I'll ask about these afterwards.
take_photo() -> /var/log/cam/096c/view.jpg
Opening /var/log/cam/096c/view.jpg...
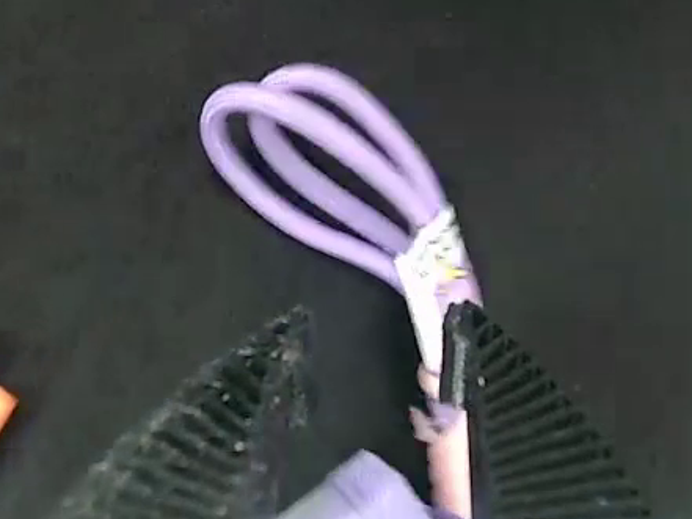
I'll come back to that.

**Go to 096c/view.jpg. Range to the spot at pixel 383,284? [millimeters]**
199 mm

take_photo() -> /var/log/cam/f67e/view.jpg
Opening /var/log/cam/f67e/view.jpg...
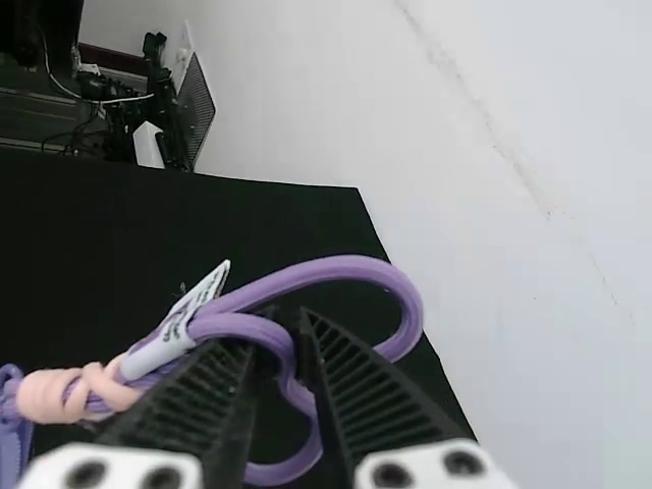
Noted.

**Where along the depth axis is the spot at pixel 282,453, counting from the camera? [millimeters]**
415 mm

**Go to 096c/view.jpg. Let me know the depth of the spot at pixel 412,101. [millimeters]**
204 mm

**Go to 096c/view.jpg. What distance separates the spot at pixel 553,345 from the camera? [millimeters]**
203 mm

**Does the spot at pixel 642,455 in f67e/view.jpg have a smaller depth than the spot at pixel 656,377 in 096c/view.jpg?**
no

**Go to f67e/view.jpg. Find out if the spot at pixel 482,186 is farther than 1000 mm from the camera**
no

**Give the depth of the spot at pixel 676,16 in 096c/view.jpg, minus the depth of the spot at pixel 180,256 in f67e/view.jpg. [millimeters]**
-263 mm

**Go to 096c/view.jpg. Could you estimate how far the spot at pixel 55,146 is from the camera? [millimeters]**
184 mm

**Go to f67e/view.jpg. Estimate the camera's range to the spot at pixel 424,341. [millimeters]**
590 mm

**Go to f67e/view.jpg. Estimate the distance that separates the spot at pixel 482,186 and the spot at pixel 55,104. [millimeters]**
1530 mm

